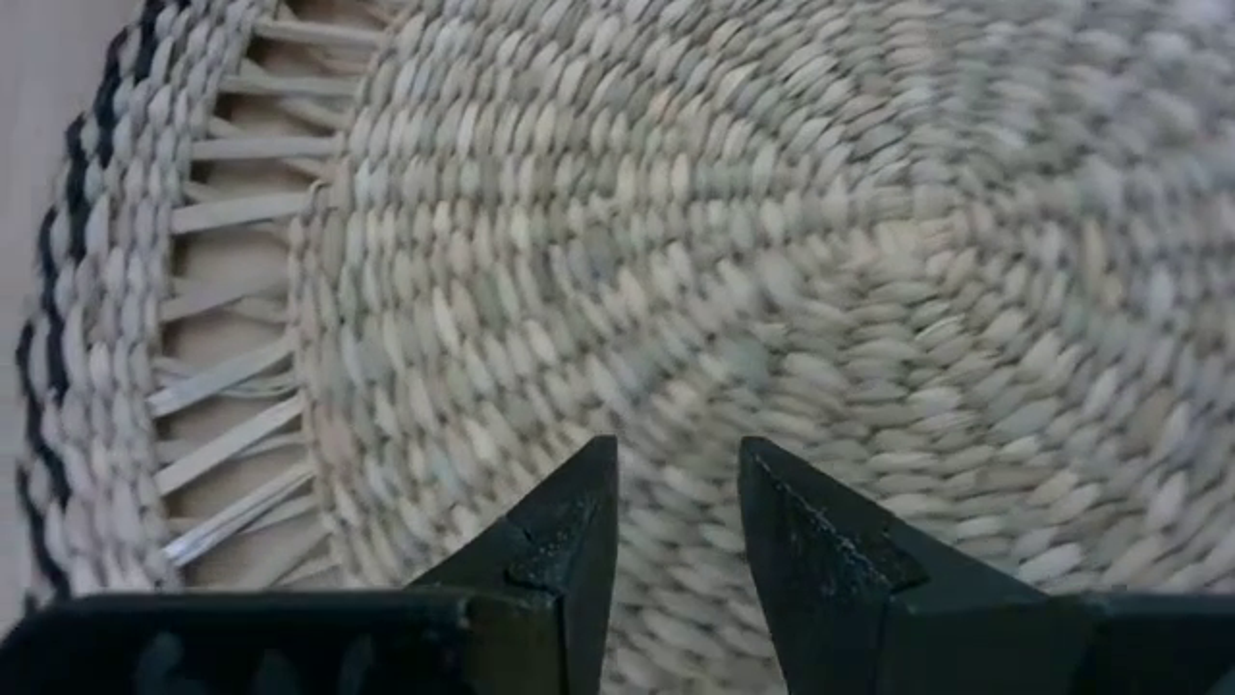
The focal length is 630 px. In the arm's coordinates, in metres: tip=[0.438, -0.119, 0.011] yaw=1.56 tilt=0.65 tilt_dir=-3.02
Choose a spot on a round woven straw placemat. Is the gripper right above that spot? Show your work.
Round woven straw placemat: pixel (824, 224)
Where the gripper would land: (681, 467)
Gap right in the picture ≈ 0.029 m
Gap up in the picture ≈ 0.047 m
Picture right, in the arm's axes = (cos(yaw), sin(yaw)) = (cos(1.56), sin(1.56)) = (0.011, 1.000)
Picture up, in the arm's axes = (-sin(yaw), cos(yaw)) = (-1.000, 0.011)
Move = gap right * picture right + gap up * picture up = 0.029 * (0.011, 1.000) + 0.047 * (-1.000, 0.011) = (-0.047, 0.030) m
Target = tip + move = (0.438, -0.119) + (-0.047, 0.030) = (0.391, -0.089) m
Distance to move = sqrt((-0.047)^2 + 0.030^2) = 0.056 m
Lined up (within 0.02 m)? 0.056 >= 0.02, so no
